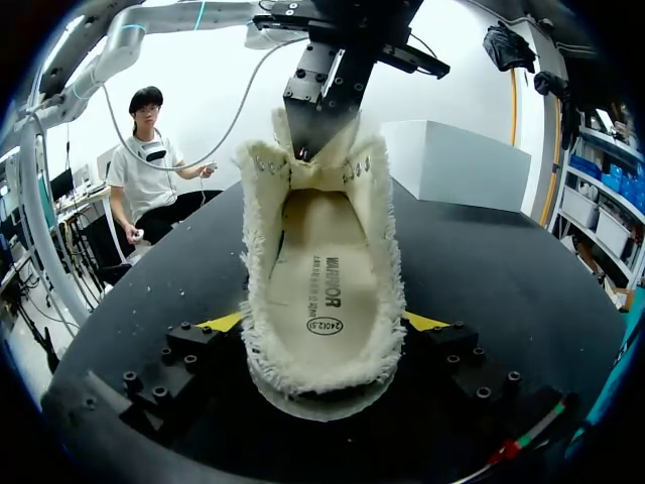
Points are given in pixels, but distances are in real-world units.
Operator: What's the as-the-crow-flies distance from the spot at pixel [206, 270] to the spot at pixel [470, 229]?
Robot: Around 32.1 cm.
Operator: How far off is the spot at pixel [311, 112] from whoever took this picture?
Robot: Around 10.6 cm.
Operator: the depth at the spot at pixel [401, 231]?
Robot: Around 23.8 cm.
